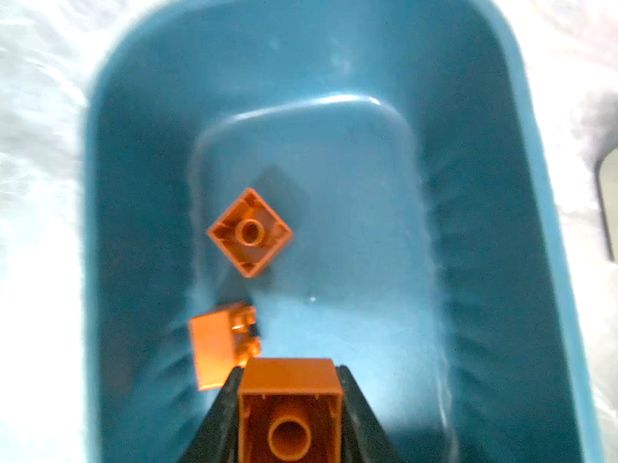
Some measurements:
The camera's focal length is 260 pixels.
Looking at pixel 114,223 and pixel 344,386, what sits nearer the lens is pixel 344,386.
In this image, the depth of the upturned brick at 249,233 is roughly 5.4 inches.
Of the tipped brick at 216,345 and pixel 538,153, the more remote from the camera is the tipped brick at 216,345.
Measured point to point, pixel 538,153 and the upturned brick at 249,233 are 4.7 inches apart.
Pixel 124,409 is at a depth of 3.9 inches.
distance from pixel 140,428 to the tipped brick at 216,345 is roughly 1.7 inches
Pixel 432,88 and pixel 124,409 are 7.4 inches apart.
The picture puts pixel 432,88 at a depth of 5.0 inches.
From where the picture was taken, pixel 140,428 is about 4.1 inches away.
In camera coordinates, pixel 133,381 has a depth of 4.1 inches.
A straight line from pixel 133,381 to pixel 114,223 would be 2.5 inches long.
